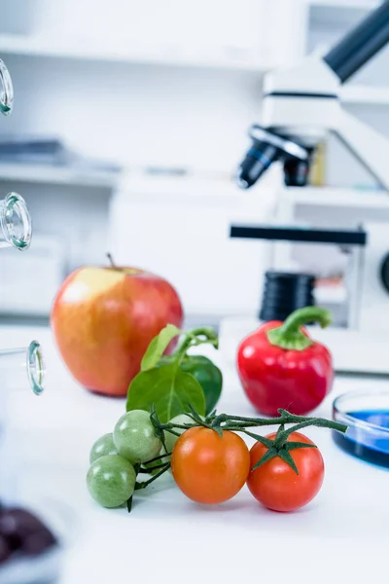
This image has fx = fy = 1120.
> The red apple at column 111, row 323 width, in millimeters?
About 78 millimeters, judging by the image.
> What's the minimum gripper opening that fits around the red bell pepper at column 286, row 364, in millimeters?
Probably around 59 millimeters.
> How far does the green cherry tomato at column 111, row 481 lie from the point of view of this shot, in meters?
Depth: 0.500 meters.
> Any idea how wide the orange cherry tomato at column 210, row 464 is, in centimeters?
Maybe 3.5 centimeters.
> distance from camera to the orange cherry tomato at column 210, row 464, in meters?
Roughly 0.497 meters from the viewpoint.
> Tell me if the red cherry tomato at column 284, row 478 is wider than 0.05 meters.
no
